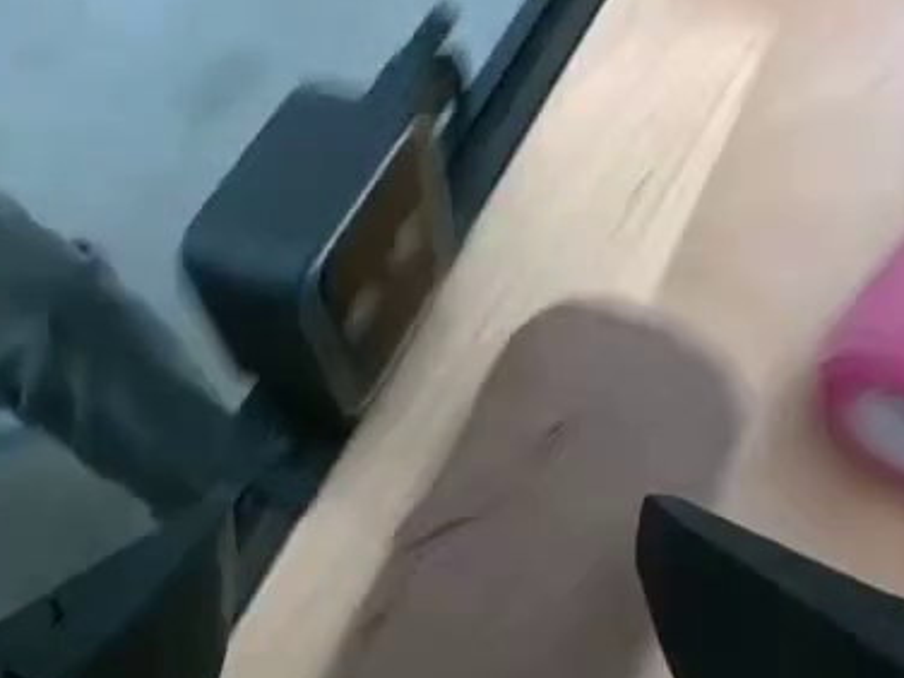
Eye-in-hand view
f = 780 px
Is the brown block at [513, 537] to the right of the fingers? Answer yes or no.
Answer: Yes
Which direction, right or left, gets the brown block at [513, 537] over to the dark box at [335, 246]?
Answer: left
Which vertical direction in the frame gets the brown block at [513, 537] over to the dark box at [335, 246]?
Answer: up
